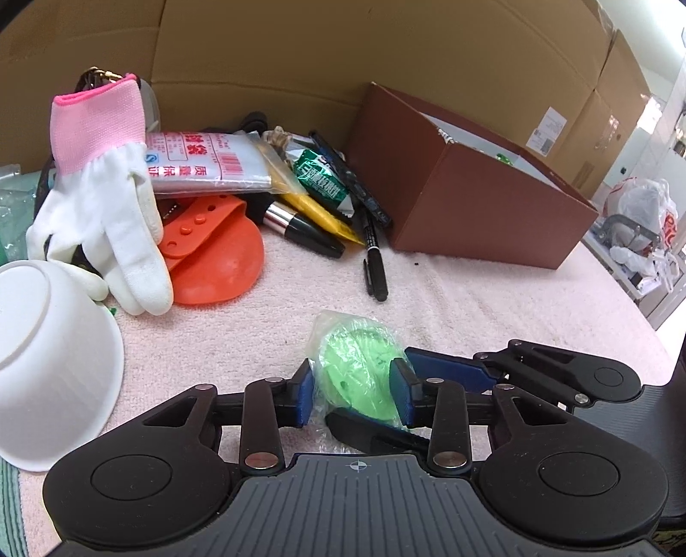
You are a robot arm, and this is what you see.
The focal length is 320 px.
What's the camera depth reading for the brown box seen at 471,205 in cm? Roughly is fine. About 25 centimetres.
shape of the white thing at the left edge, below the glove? round, like an upturned bowl
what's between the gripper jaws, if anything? green item in clear plastic wrap
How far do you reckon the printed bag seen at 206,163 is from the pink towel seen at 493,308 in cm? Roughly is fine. About 26 centimetres.
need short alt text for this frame Robot gripper at a cluttered, cloth-covered table
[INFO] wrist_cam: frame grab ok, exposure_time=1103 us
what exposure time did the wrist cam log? The logged exposure time was 1103 us.
